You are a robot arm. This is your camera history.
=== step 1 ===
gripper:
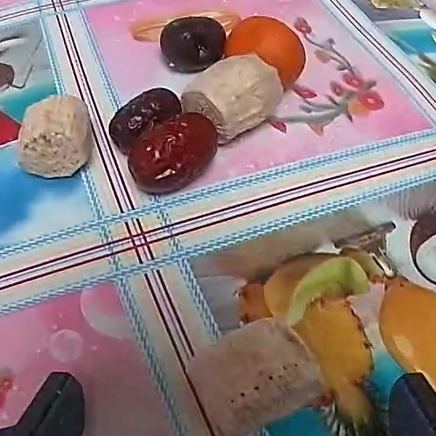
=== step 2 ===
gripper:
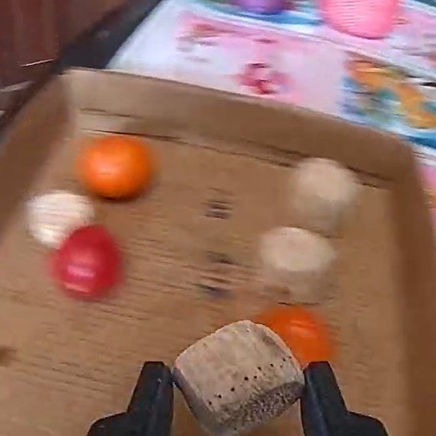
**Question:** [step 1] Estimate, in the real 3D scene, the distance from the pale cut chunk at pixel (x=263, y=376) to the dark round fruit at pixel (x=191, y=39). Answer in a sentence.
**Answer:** The pale cut chunk at pixel (x=263, y=376) and the dark round fruit at pixel (x=191, y=39) are 0.139 m apart.

